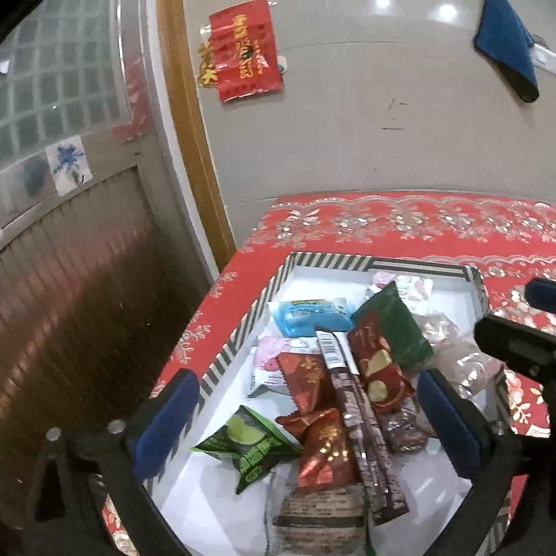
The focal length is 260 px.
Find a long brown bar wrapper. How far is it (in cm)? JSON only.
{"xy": [380, 481], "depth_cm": 11.3}
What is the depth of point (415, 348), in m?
0.172
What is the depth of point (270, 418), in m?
0.189
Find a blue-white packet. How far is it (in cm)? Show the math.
Pixel: (297, 319)
Endpoints: (274, 320), (350, 315)
Size in the image = √((350 - 274)² + (320 - 315)²) = 76 px
Real size ≈ 7.1 cm
Distance from the camera = focal length · real size / size in the image = 260 · 7.1 / 76 = 24.3 cm
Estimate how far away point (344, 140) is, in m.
0.545
